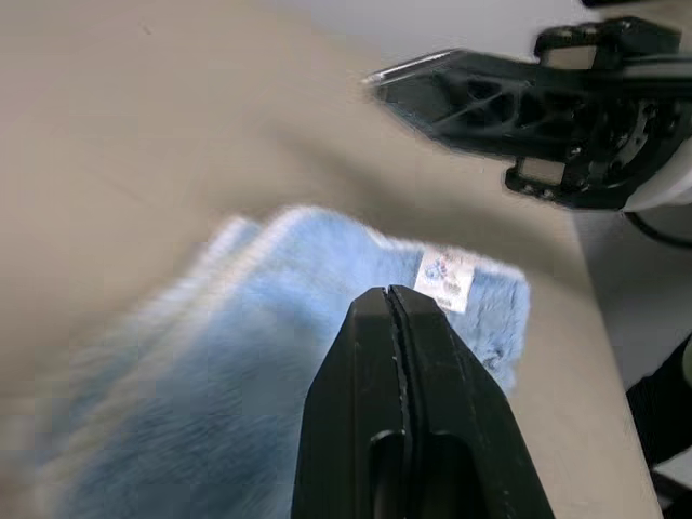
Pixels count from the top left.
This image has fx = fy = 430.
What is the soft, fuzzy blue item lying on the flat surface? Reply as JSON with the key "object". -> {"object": "towel"}
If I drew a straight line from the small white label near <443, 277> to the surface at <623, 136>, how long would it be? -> approx. 94 mm
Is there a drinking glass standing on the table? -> No, there is no drinking glass on the table.
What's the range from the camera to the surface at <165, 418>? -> approx. 131 mm
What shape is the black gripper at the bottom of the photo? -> It is a wedge that narrows toward its tip.
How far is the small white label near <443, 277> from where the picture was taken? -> approx. 207 mm
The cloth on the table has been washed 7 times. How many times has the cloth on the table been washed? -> 7 times
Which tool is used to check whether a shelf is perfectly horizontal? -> A spirit level
